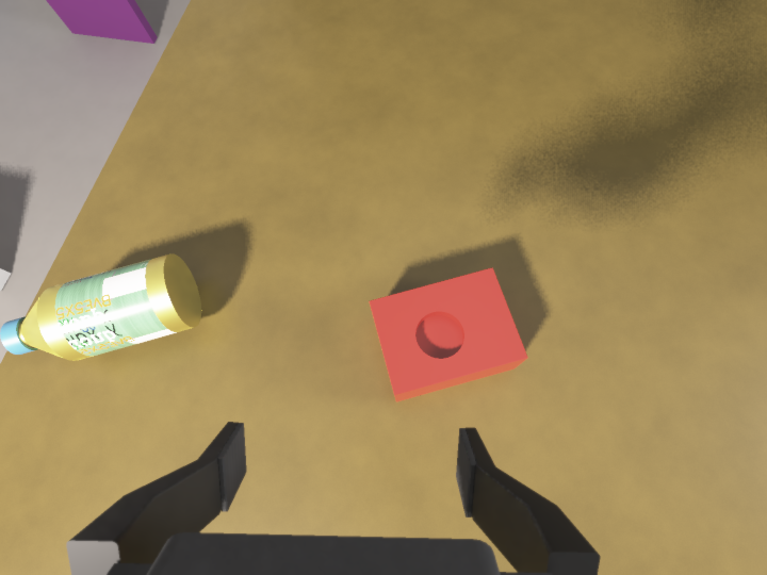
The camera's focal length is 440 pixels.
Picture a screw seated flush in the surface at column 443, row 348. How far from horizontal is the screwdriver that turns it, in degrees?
90°
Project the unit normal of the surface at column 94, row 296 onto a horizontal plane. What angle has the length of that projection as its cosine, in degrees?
89°
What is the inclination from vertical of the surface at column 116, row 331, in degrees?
31°
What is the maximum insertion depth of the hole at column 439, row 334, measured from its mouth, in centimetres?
1 cm
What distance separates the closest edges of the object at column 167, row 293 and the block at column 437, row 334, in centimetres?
15 cm
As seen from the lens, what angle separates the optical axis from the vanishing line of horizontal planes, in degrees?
69°
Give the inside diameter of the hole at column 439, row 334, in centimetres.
4 cm
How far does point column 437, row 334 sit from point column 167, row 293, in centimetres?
22 cm
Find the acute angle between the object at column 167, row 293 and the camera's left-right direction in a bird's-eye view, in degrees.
16°
